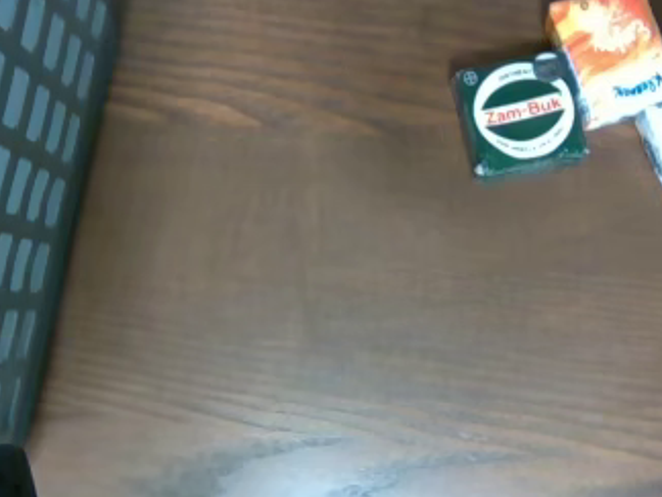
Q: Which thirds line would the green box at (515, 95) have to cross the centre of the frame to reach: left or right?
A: left
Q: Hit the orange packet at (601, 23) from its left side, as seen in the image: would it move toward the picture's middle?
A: no
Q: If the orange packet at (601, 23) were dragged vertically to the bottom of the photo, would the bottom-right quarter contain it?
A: yes
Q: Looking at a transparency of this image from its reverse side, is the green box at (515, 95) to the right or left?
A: left
